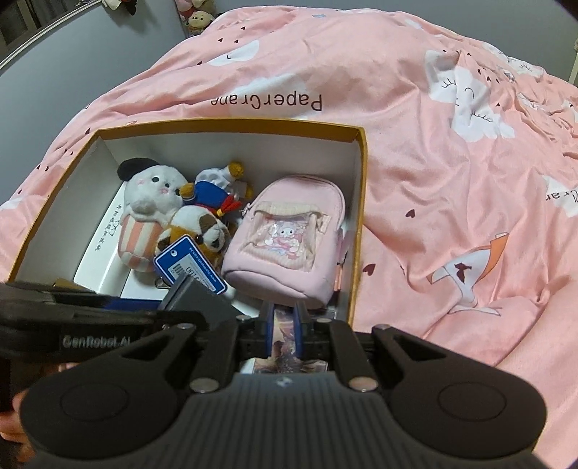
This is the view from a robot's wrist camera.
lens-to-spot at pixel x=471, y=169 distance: 26.5 centimetres
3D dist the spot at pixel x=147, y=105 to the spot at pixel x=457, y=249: 48.9 centimetres
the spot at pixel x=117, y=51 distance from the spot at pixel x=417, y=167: 170.5 centimetres
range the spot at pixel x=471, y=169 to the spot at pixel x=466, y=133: 8.2 centimetres
